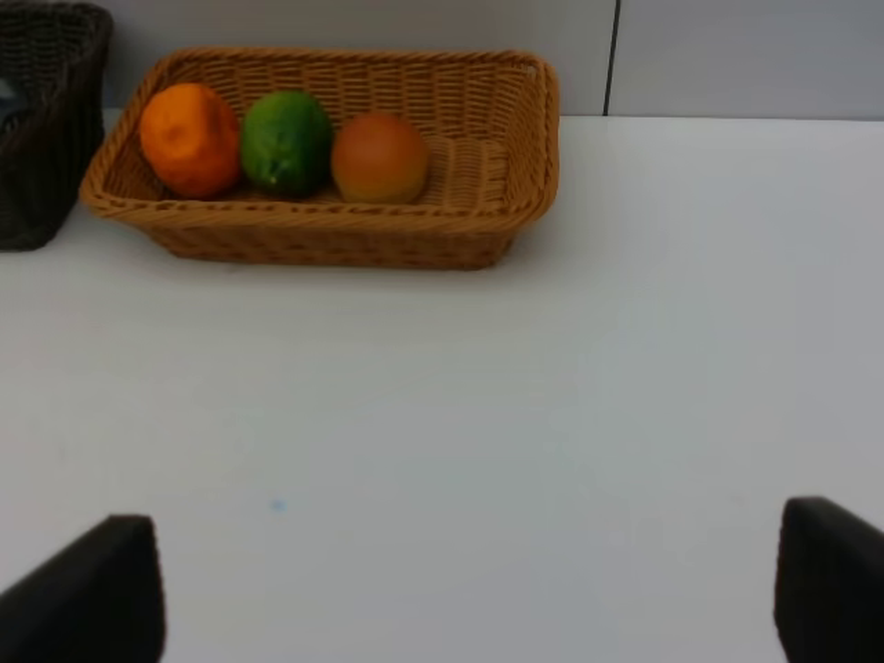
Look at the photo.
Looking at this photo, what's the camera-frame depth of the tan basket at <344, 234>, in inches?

20.2 in

